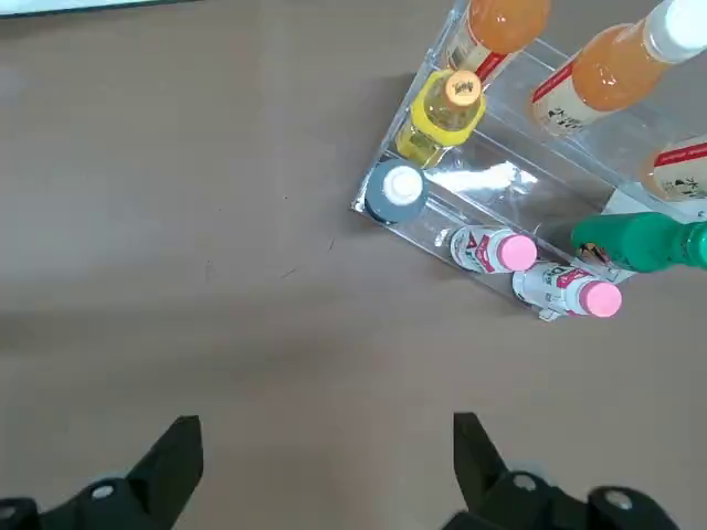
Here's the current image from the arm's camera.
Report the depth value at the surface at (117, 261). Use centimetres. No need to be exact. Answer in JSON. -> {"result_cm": 66}
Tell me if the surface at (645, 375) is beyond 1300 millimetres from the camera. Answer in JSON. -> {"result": false}
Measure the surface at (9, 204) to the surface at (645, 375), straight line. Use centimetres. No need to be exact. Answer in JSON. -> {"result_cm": 103}
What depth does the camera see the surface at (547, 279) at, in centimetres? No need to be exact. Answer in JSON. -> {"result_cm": 55}
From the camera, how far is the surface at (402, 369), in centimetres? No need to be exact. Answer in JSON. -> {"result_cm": 67}
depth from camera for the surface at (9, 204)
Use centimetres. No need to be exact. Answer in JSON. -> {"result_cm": 65}
